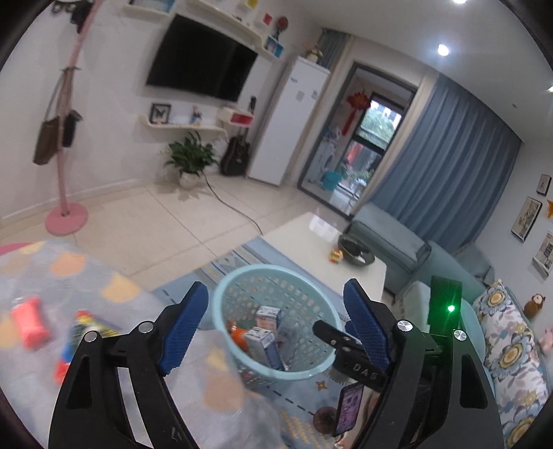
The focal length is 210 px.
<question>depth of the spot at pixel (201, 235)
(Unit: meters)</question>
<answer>1.46 m</answer>
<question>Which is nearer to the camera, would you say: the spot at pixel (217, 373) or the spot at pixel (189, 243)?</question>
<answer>the spot at pixel (217, 373)</answer>
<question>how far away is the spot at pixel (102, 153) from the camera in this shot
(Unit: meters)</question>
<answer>1.12 m</answer>
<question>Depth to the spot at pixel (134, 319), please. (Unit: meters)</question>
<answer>0.18 m</answer>
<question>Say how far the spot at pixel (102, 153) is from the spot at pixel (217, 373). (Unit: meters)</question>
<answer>1.72 m</answer>
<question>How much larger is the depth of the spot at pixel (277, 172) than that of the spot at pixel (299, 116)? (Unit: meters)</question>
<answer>0.39 m</answer>
